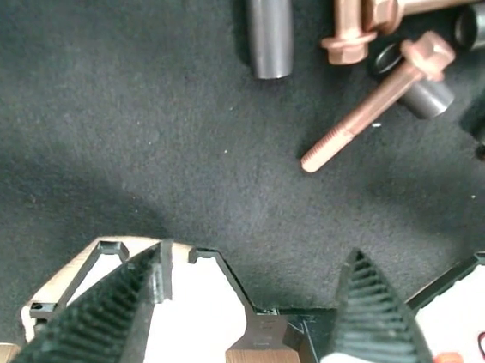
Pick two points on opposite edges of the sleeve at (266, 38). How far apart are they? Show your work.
Real size: about 1.6 cm
Endpoints: (250, 40), (293, 37)
Size in pixels = sqrt((293 - 250)^2 + (40 - 37)^2) = 43 px
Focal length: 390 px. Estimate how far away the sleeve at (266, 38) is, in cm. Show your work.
Depth = focal length * real size / size in pixels = 390 * 1.6 / 43 = 14.5 cm
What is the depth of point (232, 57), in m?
0.165
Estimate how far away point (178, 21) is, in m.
0.157
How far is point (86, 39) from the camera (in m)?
0.160
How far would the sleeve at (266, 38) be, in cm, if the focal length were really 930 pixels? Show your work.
Depth = focal length * real size / size in pixels = 930 * 1.6 / 43 = 34.6 cm
